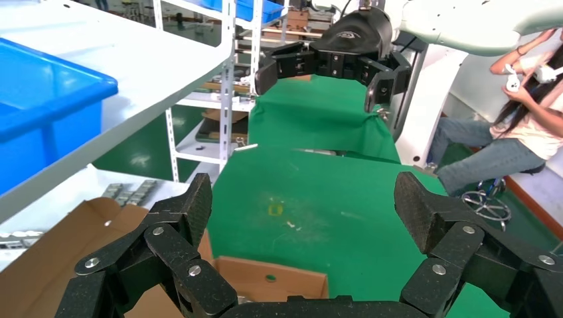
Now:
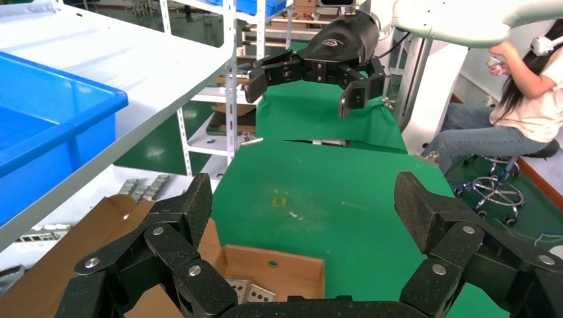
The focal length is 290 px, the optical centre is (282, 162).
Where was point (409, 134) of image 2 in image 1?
[401, 147]
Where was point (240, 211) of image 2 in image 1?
[233, 219]
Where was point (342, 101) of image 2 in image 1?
[370, 93]
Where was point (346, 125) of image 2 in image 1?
[340, 135]
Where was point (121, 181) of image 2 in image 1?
[104, 185]
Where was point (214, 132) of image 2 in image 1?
[204, 139]
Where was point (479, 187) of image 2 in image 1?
[468, 201]
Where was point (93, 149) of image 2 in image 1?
[73, 141]
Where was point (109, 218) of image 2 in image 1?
[89, 224]
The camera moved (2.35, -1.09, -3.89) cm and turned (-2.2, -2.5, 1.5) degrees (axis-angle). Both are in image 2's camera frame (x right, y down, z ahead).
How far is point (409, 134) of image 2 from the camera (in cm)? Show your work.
Match in image 1: (401, 147)
Lens distortion: small
Without the rotation = (401, 147) rotated by (2.2, 2.5, -1.5) degrees = (416, 132)
Disparity in x = 416 - 409 = 7 px, too small to triangulate
Depth by eye ≈ 190.9 cm
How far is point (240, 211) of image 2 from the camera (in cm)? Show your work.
Match in image 1: (233, 219)
Lens distortion: small
Without the rotation = (233, 219) rotated by (2.2, 2.5, -1.5) degrees = (248, 208)
Disparity in x = 248 - 240 = 8 px, too small to triangulate
Depth by eye ≈ 66.5 cm
